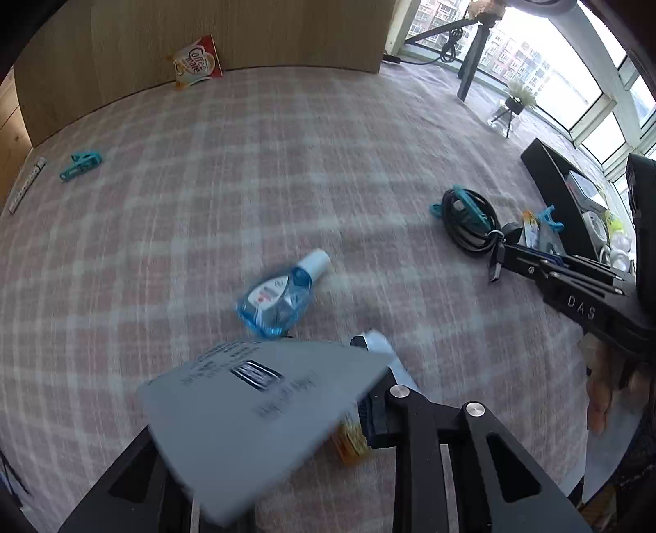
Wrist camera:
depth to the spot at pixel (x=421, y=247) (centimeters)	18.4
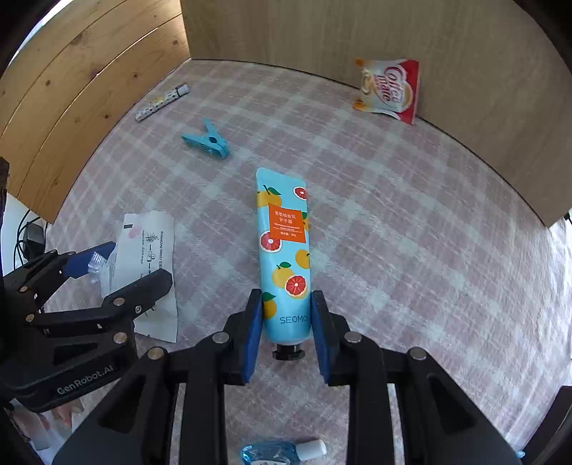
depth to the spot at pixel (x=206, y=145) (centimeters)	17.2
